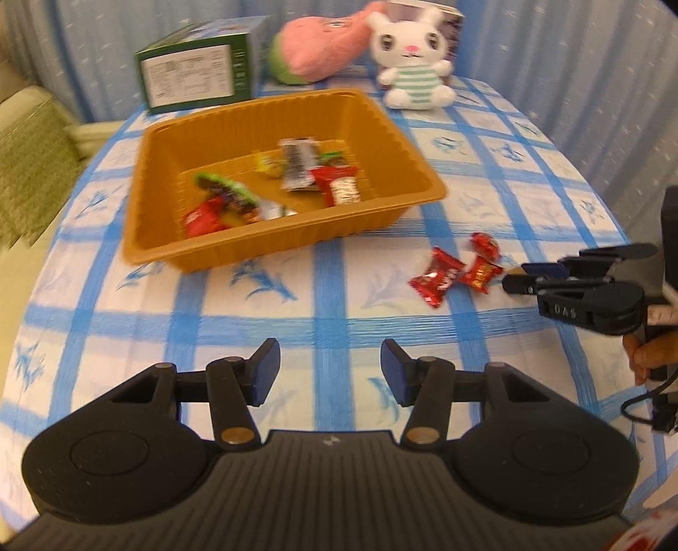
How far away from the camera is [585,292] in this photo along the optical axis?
0.170 m

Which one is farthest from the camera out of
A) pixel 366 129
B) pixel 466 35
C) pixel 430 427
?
pixel 466 35

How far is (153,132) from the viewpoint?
0.297 metres

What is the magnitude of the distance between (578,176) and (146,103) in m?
0.767

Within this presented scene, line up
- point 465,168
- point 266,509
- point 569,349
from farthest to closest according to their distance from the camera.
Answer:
point 465,168
point 569,349
point 266,509

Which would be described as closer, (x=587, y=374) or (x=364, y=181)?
(x=587, y=374)

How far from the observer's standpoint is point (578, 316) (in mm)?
170

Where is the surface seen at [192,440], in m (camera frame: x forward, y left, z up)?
(0.055, 0.029, -0.036)

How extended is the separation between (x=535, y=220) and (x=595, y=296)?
207 mm

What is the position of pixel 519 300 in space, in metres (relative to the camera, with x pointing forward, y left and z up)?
(0.266, -0.182, -0.031)

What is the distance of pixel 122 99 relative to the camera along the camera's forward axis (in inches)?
33.65

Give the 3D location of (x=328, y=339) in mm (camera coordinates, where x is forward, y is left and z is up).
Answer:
(240, 2, -55)

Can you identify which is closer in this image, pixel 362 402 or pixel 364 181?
pixel 362 402

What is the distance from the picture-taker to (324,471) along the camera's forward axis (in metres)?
0.050

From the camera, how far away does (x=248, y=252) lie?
263 millimetres

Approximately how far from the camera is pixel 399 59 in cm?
41.1

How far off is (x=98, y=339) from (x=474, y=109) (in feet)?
2.210

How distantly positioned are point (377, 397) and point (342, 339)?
53 mm

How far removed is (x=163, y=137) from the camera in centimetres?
30.8

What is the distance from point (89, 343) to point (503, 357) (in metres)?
0.362

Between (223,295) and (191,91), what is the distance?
1.278 feet

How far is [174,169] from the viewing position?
0.335 m

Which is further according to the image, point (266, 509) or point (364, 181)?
point (364, 181)
